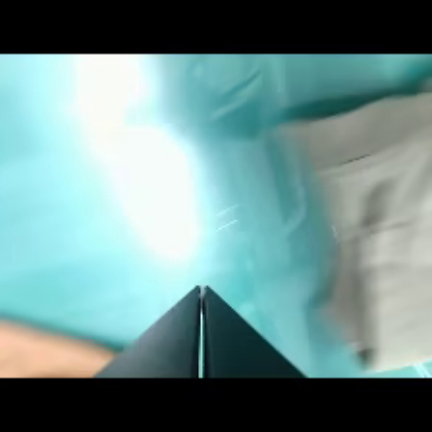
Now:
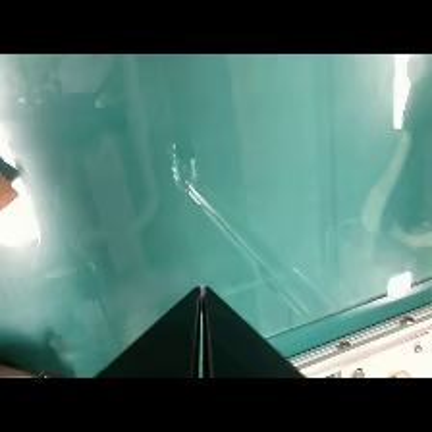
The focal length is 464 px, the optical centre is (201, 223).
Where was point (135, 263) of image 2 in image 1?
out of view
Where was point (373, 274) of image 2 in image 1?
out of view
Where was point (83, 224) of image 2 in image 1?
out of view
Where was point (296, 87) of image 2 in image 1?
out of view
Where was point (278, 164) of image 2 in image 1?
out of view
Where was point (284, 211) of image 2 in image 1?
out of view
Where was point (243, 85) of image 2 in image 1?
out of view
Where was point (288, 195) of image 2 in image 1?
out of view
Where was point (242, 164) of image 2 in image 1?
out of view
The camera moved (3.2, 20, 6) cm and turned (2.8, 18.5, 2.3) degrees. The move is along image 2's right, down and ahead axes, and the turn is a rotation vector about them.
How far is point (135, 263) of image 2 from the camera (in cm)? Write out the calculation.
Same point in image 1: out of view, so can't triangulate
Estimated depth ≈ 32.1 cm
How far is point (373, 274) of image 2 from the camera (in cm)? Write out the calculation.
Same point in image 1: out of view, so can't triangulate
Estimated depth ≈ 40.1 cm
